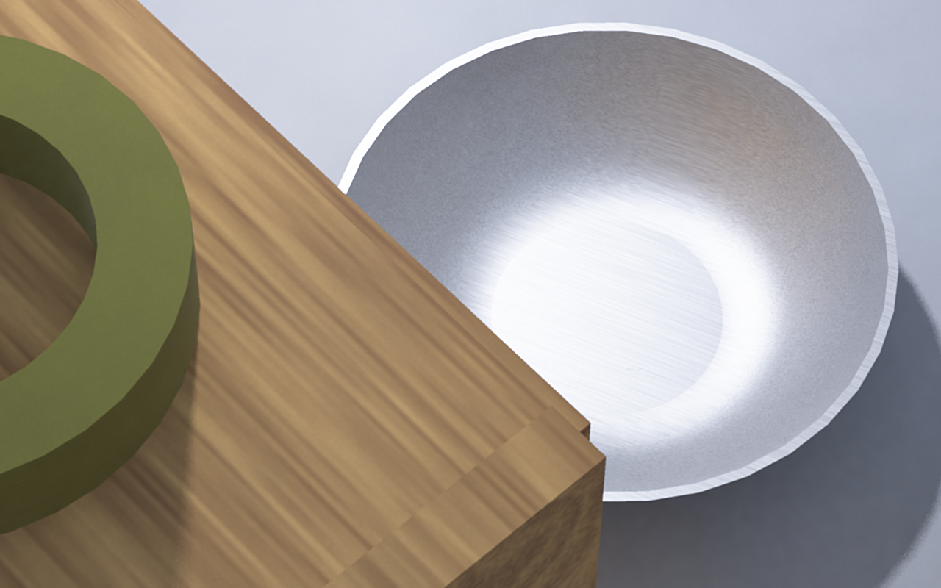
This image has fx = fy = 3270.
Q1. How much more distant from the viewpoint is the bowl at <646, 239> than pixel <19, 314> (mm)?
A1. 331 mm

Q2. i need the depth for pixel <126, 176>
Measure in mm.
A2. 693 mm

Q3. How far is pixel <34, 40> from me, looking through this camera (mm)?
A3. 742 mm

